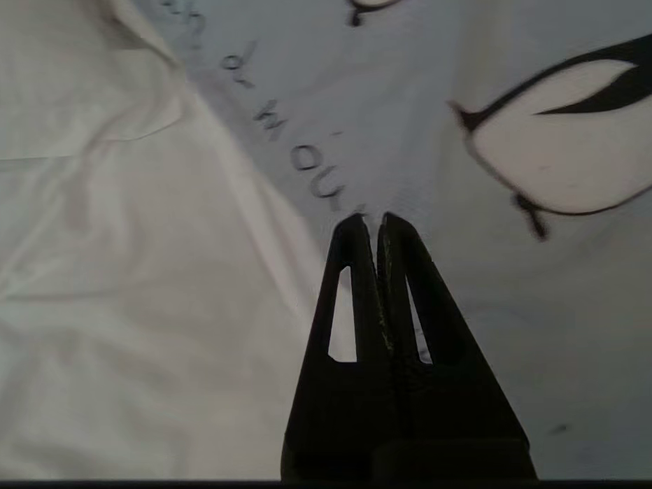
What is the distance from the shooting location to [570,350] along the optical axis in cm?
13.4

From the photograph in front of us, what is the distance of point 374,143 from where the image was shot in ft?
0.61

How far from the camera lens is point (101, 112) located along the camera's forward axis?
1.458 ft

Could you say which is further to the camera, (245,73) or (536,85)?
(245,73)

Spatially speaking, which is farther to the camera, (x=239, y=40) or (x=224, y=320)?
(x=224, y=320)

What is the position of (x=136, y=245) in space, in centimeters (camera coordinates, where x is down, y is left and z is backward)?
(0.1, 16.2, -39.0)

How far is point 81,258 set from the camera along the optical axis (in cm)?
38.4

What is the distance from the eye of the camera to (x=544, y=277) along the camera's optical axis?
5.58 inches

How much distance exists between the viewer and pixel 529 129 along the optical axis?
0.16 metres

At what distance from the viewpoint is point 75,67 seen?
42.9 centimetres

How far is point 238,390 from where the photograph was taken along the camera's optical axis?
12.80 inches

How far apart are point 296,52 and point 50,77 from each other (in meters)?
0.32

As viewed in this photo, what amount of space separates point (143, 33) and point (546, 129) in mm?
468

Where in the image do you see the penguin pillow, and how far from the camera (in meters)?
(523,286), 0.144 meters

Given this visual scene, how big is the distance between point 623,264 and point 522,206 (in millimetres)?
35

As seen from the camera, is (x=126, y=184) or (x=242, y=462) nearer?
(x=242, y=462)

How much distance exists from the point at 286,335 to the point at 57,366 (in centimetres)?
16.7

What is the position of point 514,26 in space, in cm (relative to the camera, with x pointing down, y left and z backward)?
(-8.6, -7.4, -17.4)
